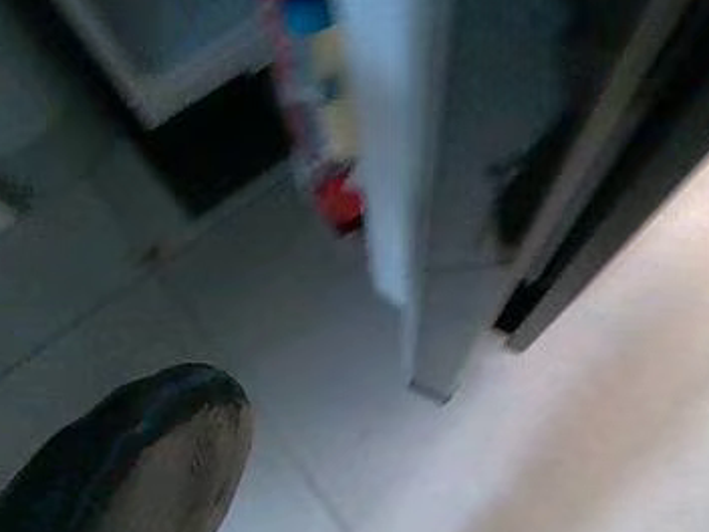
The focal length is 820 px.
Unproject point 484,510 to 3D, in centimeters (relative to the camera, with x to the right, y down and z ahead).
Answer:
(10.6, 19.9, 64.4)

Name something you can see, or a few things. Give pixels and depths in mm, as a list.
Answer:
- tiled floor (635, 516): 638 mm

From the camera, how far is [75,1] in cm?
55.3

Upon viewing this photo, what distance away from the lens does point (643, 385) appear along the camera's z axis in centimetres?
66.2

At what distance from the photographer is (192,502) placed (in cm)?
8.8

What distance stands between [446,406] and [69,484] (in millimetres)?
609

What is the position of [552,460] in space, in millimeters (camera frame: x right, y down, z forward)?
(164, 160, 651)

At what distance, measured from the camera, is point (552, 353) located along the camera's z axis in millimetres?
670

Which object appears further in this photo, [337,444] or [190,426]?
[337,444]

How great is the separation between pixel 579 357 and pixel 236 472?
60.0 cm

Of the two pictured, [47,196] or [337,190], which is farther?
[47,196]

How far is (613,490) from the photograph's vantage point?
25.33 inches

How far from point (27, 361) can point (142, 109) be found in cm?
22.4

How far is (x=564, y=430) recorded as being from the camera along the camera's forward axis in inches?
25.81

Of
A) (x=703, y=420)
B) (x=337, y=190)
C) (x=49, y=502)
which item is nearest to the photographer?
(x=49, y=502)

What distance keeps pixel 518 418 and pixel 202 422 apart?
0.599 m

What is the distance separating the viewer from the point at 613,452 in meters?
0.650

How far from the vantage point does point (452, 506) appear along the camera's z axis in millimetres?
646
